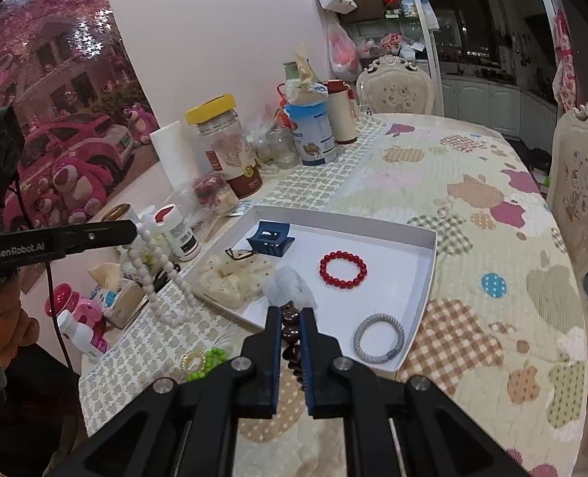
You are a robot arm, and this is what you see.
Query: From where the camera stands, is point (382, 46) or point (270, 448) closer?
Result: point (270, 448)
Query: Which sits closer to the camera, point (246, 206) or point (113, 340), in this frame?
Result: point (113, 340)
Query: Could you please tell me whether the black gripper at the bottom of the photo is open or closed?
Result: Slightly open, holding dark beads.
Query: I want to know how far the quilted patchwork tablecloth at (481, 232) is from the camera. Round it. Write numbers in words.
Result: thirteen inches
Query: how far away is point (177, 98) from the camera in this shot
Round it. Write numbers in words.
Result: twenty-one inches
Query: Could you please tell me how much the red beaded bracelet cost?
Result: I'm sorry, but the photo can't show what the bracelet cost.
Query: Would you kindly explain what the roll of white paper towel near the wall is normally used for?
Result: It is normally used for wiping up spills and drying hands or surfaces.
